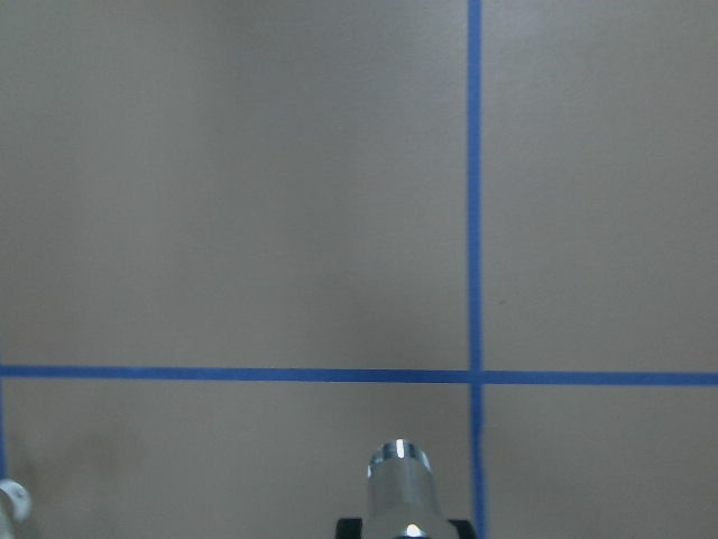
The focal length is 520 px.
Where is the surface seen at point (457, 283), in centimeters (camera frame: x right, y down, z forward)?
(7.4, 1.2, 39.1)

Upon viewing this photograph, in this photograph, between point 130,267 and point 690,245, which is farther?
point 130,267

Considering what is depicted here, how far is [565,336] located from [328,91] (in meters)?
0.26

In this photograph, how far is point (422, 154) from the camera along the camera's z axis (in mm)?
390

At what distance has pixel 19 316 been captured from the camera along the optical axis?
42.7 centimetres

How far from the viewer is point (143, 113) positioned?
411 millimetres

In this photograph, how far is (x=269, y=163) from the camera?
40.2 centimetres

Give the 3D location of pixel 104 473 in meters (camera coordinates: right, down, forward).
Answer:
(-0.209, 0.169, 0.425)

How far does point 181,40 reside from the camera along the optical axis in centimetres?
40.5

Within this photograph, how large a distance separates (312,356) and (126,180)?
205 millimetres

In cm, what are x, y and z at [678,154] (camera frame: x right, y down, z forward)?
(22.9, -8.1, 37.1)

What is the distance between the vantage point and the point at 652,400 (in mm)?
380

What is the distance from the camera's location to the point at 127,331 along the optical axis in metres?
0.42

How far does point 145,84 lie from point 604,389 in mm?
423

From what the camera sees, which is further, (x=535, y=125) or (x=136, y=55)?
(x=136, y=55)

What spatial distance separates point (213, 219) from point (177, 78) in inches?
4.51

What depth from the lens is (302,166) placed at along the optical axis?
399mm

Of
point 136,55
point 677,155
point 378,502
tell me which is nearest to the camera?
point 378,502

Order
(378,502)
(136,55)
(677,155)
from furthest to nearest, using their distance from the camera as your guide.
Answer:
(136,55), (677,155), (378,502)

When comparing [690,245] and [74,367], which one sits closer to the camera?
[690,245]

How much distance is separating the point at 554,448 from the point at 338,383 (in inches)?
6.69

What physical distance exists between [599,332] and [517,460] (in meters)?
0.11

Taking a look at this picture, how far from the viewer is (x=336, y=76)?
0.39 metres
